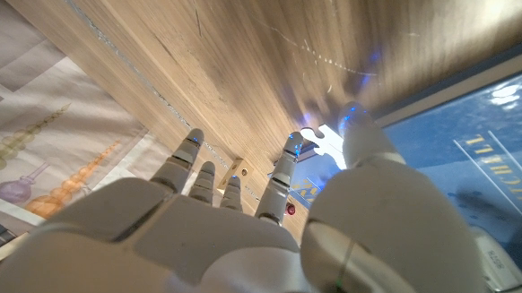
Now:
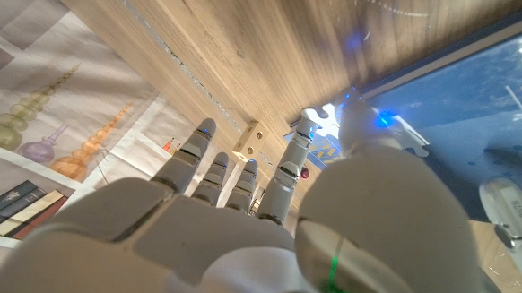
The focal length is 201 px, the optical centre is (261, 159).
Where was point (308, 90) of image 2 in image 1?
[286, 132]
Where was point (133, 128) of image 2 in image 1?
[118, 165]
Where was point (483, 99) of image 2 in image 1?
[437, 149]
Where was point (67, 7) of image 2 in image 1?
[64, 53]
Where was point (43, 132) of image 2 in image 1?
[22, 171]
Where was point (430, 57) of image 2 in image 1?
[387, 109]
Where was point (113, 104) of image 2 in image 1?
[100, 141]
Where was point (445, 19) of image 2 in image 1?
[394, 78]
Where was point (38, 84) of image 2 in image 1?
[24, 123]
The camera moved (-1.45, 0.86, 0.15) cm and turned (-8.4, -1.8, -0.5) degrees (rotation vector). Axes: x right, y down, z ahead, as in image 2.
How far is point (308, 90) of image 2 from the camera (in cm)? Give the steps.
Same point in image 1: (286, 132)
Lens distortion: small, but non-square pixels can throw off triangulation
Depth by eye ≈ 20.2 cm
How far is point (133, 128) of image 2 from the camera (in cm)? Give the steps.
Same point in image 1: (118, 165)
Lens distortion: small
Corrected for the turn = (118, 165) rotated by (8.4, 1.8, 0.5) degrees = (126, 134)
Shift in x = 126 − 133 = -7 px, too small to triangulate
Depth by eye ≈ 49.8 cm
